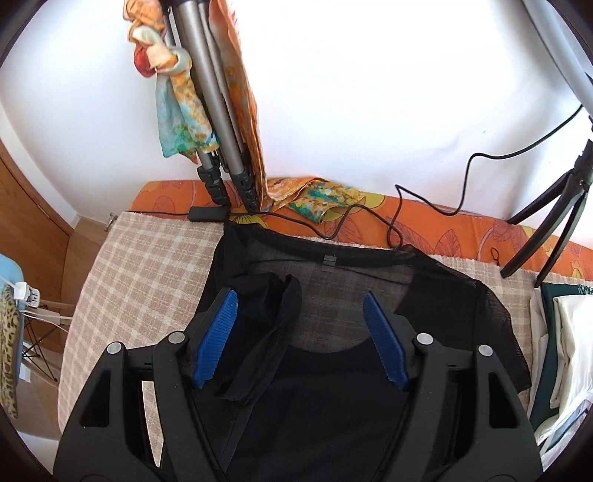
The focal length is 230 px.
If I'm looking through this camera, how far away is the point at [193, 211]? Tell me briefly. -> Somewhere near 31.0 cm.
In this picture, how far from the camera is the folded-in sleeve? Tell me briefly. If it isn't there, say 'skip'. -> Roughly 19.8 cm from the viewpoint.
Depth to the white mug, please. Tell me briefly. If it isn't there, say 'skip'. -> skip
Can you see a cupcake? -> No
